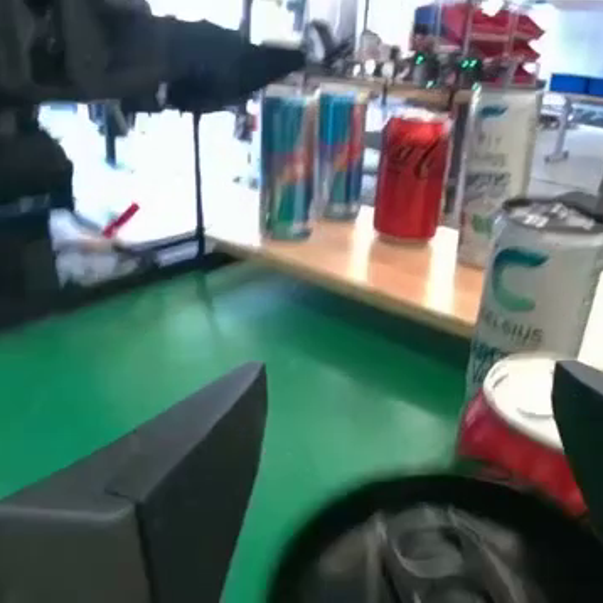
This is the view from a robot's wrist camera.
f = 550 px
* **the red can seen at [416, 133] distance along gripper axis (inches):** 17
* **Cam view up-or-down from the gripper axis for the red can seen at [416, 133]:** up
